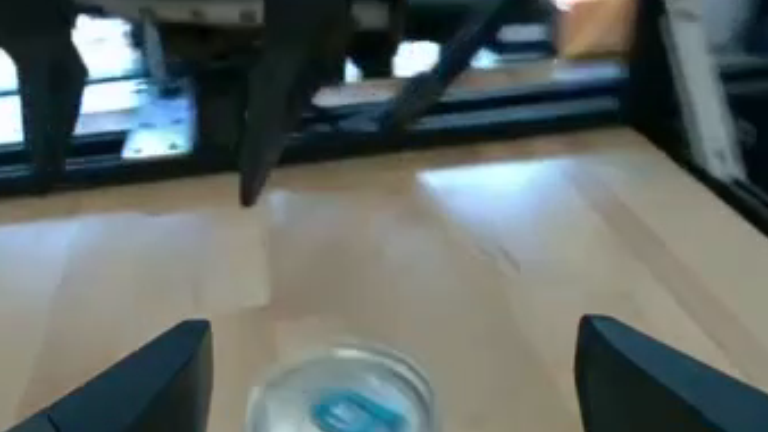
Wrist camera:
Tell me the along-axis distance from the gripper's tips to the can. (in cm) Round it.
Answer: 7
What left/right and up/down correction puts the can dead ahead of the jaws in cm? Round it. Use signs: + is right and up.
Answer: (0, -6)
